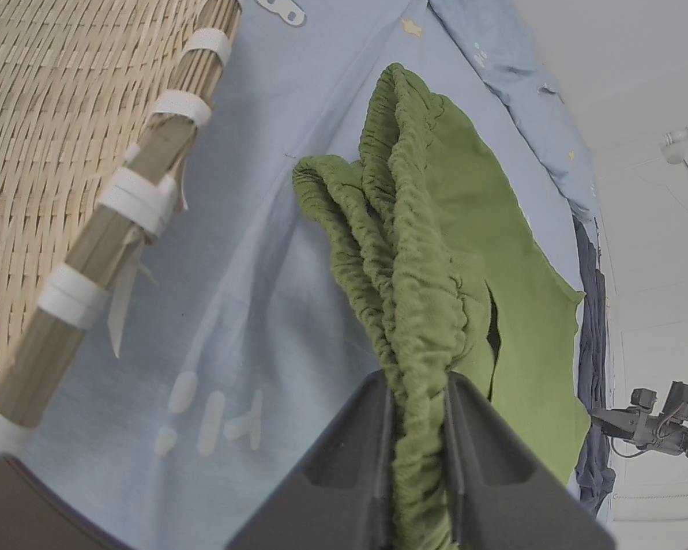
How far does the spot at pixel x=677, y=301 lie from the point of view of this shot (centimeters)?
58.0
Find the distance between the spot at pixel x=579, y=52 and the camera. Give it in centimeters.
89.1
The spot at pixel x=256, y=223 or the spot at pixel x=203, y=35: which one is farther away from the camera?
spot at pixel x=256, y=223
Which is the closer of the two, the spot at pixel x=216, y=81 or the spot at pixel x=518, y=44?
spot at pixel x=216, y=81
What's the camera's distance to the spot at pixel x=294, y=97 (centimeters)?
16.4
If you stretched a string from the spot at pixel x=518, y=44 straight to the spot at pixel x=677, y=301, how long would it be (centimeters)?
92.7
